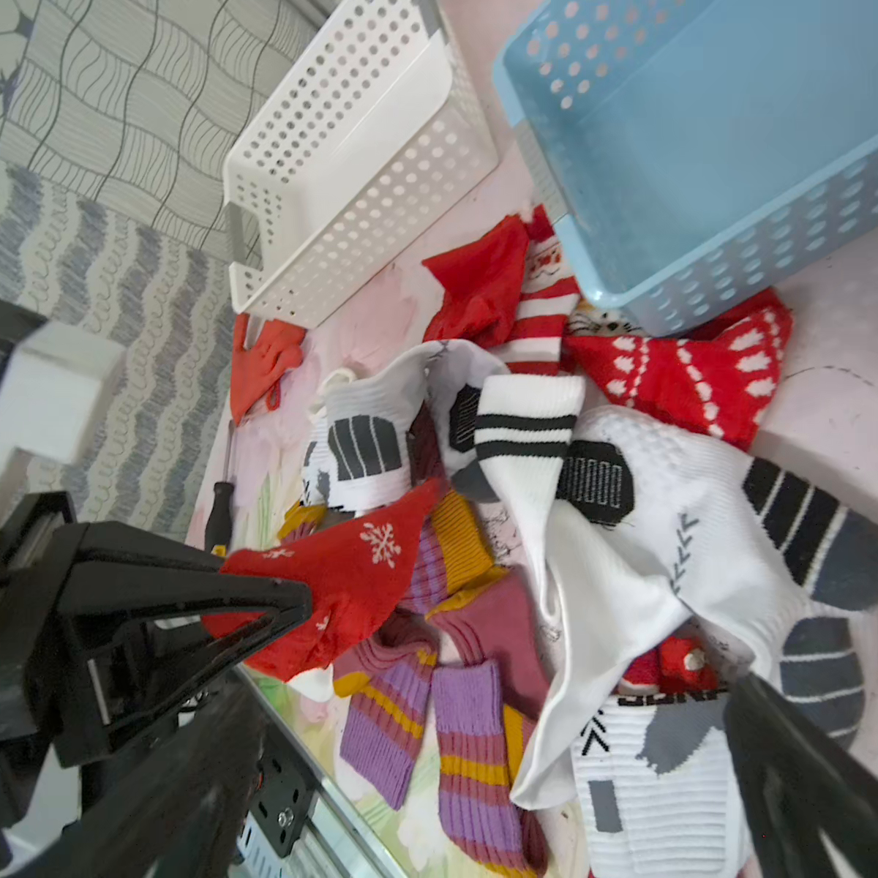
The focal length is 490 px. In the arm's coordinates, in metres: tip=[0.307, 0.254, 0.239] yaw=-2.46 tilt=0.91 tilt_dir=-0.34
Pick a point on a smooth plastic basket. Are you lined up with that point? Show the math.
Smooth plastic basket: at (729, 132)
Spot straight below the gripper: (714, 628)
Gap right in the image ≈ 0.044 m
Gap up in the image ≈ 0.275 m
Image right, in the arm's axes = (cos(yaw), sin(yaw)) = (cos(-2.46), sin(-2.46)) = (-0.777, -0.630)
Image up, in the arm's axes = (-sin(yaw), cos(yaw)) = (0.630, -0.777)
Move = gap right × image right + gap up × image up = 0.044 × (-0.777, -0.630) + 0.275 × (0.630, -0.777) = (0.139, -0.241) m
New position = tip + move = (0.307, 0.254) + (0.139, -0.241) = (0.446, 0.013) m
Distance to move = √(0.139² + (-0.241)²) = 0.278 m
Lined up (within 0.02 m)? 0.278 ≥ 0.02, so no
